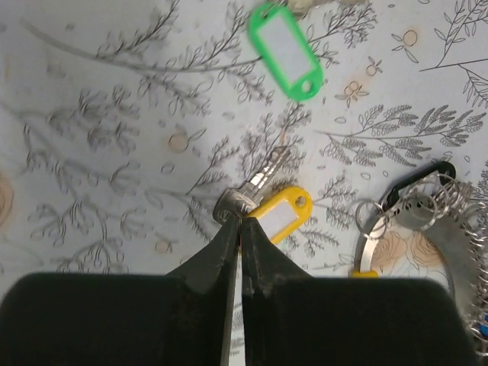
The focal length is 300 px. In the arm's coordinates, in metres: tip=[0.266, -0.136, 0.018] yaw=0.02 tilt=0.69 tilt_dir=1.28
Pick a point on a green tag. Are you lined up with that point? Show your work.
Green tag: pixel (278, 40)
Going straight down, the gripper lands at: (238, 223)
Offset right in the picture ~ 0.021 m
Offset up in the picture ~ 0.089 m
Picture right, in the arm's axes = (cos(yaw), sin(yaw)) = (cos(0.02), sin(0.02)) = (1.000, 0.020)
Picture up, in the arm's axes = (-sin(yaw), cos(yaw)) = (-0.020, 1.000)
Move = offset right * picture right + offset up * picture up = 0.021 * (1.000, 0.020) + 0.089 * (-0.020, 1.000) = (0.019, 0.089) m
New position = tip + move = (0.266, -0.136) + (0.019, 0.089) = (0.285, -0.047) m
Length of the move = sqrt(0.019**2 + 0.089**2) = 0.091 m
Lined up (within 0.02 m)? 0.091 >= 0.02, so no
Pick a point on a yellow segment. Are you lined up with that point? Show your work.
Yellow segment: pixel (297, 197)
Going straight down, the gripper lands at: (238, 223)
Offset right in the picture ~ 0.035 m
Offset up in the picture ~ 0.010 m
Picture right, in the arm's axes = (cos(yaw), sin(yaw)) = (cos(0.02), sin(0.02)) = (1.000, 0.020)
Picture up, in the arm's axes = (-sin(yaw), cos(yaw)) = (-0.020, 1.000)
Move = offset right * picture right + offset up * picture up = 0.035 * (1.000, 0.020) + 0.010 * (-0.020, 1.000) = (0.035, 0.011) m
New position = tip + move = (0.266, -0.136) + (0.035, 0.011) = (0.301, -0.125) m
Length of the move = sqrt(0.035**2 + 0.011**2) = 0.037 m
Lined up (within 0.02 m)? 0.037 >= 0.02, so no
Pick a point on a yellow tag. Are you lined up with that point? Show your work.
Yellow tag: pixel (287, 211)
Going straight down, the gripper lands at: (238, 223)
Offset right in the picture ~ 0.027 m
Offset up in the picture ~ 0.003 m
Picture right, in the arm's axes = (cos(yaw), sin(yaw)) = (cos(0.02), sin(0.02)) = (1.000, 0.020)
Picture up, in the arm's axes = (-sin(yaw), cos(yaw)) = (-0.020, 1.000)
Move = offset right * picture right + offset up * picture up = 0.027 * (1.000, 0.020) + 0.003 * (-0.020, 1.000) = (0.027, 0.004) m
New position = tip + move = (0.266, -0.136) + (0.027, 0.004) = (0.293, -0.132) m
Length of the move = sqrt(0.027**2 + 0.004**2) = 0.027 m
Lined up (within 0.02 m)? 0.027 >= 0.02, so no
